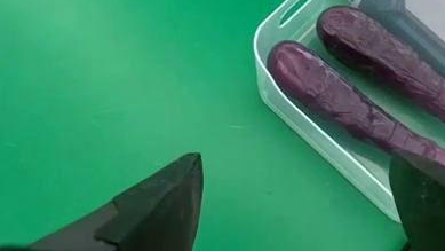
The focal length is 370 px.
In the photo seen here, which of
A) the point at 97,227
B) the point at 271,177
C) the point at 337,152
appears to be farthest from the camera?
the point at 271,177

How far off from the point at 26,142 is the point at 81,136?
43mm

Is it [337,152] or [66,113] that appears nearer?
[337,152]

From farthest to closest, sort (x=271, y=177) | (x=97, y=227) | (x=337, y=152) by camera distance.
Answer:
(x=271, y=177) > (x=337, y=152) > (x=97, y=227)

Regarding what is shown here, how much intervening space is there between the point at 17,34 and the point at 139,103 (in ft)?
0.406

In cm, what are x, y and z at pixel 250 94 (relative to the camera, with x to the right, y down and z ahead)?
(2.4, -2.7, 31.7)

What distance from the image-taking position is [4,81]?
322mm

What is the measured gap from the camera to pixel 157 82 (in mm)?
320

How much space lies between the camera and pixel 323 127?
0.963ft

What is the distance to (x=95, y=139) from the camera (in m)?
0.310

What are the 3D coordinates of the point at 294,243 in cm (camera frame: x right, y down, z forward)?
(5.7, 9.2, 28.8)

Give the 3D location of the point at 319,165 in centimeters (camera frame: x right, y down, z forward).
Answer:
(8.1, 3.3, 30.2)

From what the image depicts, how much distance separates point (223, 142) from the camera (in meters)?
0.308

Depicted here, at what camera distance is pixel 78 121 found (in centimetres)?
31.4

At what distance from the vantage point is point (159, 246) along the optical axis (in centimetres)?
7.6

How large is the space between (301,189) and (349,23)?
0.139 m

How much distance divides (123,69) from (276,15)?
145mm

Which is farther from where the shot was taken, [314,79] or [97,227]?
[314,79]

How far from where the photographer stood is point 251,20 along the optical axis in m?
0.333

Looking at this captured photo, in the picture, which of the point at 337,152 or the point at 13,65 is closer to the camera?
the point at 337,152

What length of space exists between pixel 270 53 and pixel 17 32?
0.221 m

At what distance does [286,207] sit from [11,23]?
0.283m

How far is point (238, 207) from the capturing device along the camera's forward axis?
0.296 metres
